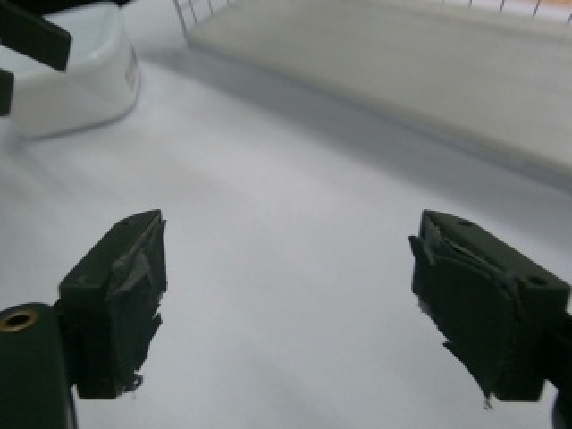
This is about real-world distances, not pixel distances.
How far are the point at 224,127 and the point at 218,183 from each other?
2.45 inches

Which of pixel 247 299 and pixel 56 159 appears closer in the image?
pixel 247 299

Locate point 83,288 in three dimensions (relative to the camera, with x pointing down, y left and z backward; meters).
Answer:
(0.013, 0.035, -0.065)

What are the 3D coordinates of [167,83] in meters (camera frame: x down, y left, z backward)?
(-0.127, 0.115, -0.367)

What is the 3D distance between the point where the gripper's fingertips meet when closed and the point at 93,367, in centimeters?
6.0

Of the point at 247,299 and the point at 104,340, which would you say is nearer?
the point at 104,340

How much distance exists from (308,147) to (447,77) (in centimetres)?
11.5

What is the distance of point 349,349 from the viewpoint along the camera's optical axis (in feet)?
0.64

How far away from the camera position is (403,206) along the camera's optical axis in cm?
24.5

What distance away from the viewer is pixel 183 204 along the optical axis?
268 mm

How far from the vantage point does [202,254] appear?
24.0cm

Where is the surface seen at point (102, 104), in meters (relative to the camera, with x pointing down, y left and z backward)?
(-0.095, 0.158, -0.322)

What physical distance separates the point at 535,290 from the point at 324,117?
25.6 cm

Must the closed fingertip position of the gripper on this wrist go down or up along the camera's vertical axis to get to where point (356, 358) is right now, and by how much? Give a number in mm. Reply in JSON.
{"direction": "down", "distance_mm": 61}

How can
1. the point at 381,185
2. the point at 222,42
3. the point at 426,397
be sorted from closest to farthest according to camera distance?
the point at 426,397, the point at 381,185, the point at 222,42

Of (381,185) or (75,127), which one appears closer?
(381,185)

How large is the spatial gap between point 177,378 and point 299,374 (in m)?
0.06

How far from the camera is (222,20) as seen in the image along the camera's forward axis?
1.342 ft

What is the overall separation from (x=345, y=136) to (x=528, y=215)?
0.411 ft

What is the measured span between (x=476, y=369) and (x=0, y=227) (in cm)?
31.7

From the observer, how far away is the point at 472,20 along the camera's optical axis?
340 millimetres

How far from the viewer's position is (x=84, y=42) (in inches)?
12.31

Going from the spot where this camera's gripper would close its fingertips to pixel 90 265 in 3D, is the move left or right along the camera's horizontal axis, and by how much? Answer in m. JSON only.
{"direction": "left", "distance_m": 0.038}

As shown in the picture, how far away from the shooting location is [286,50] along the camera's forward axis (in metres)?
0.35

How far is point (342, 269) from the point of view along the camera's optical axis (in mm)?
223

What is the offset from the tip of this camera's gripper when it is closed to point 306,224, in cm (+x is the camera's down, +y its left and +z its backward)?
(-0.2, -1.2, -13.3)

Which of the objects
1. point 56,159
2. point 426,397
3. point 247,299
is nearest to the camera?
point 426,397
